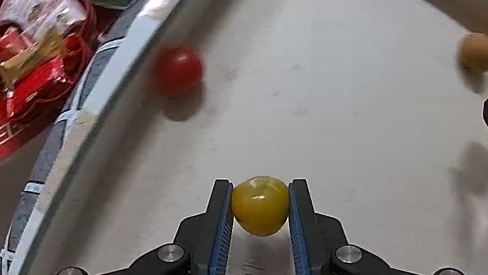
Q1. Confirm or deny: the red fruit seen at (x=178, y=70) is wider than 1 centimetre. (Y/N)
A1. Y

Q2. Which is farther away in this picture, the tray seen at (x=334, y=82) or the red fruit seen at (x=178, y=70)?
A2. The tray, I'd say.

Q3. Say the depth of the yellow tomato seen at (x=259, y=199).
A3. That's 10.8 centimetres.

